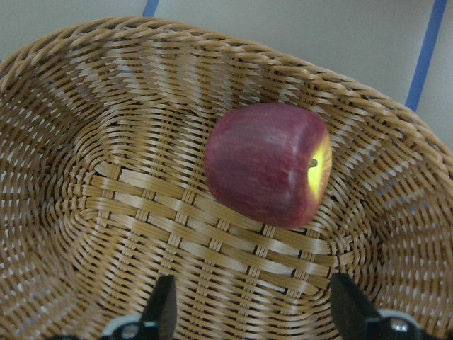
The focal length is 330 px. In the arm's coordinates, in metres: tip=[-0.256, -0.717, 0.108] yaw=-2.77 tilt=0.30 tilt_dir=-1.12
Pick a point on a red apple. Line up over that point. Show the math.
Red apple: pixel (267, 157)
Going straight down, the gripper lands at: (247, 269)
Gap right in the picture ≈ 0.013 m
Gap up in the picture ≈ 0.069 m
Picture right, in the arm's axes = (cos(yaw), sin(yaw)) = (cos(-2.77), sin(-2.77)) = (-0.932, -0.363)
Picture up, in the arm's axes = (-sin(yaw), cos(yaw)) = (0.363, -0.932)
Move = gap right * picture right + gap up * picture up = 0.013 * (-0.932, -0.363) + 0.069 * (0.363, -0.932) = (0.013, -0.069) m
Goal = tip + move = (-0.256, -0.717) + (0.013, -0.069) = (-0.243, -0.786) m
Distance to move = sqrt(0.013^2 + (-0.069)^2) = 0.070 m
Lined up to begin with (within 0.02 m)? 0.070 >= 0.02, so no
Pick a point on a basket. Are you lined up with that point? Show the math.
Basket: pixel (112, 103)
Going straight down, the gripper lands at: (247, 269)
Gap right in the picture ≈ -0.103 m
Gap up in the picture ≈ 0.130 m
Picture right, in the arm's axes = (cos(yaw), sin(yaw)) = (cos(-2.77), sin(-2.77)) = (-0.932, -0.363)
Picture up, in the arm's axes = (-sin(yaw), cos(yaw)) = (0.363, -0.932)
Move = gap right * picture right + gap up * picture up = -0.103 * (-0.932, -0.363) + 0.130 * (0.363, -0.932) = (0.143, -0.084) m
Goal = tip + move = (-0.256, -0.717) + (0.143, -0.084) = (-0.113, -0.801) m
Distance to move = sqrt(0.143^2 + (-0.084)^2) = 0.166 m
Lined up (within 0.02 m)? 0.166 >= 0.02, so no
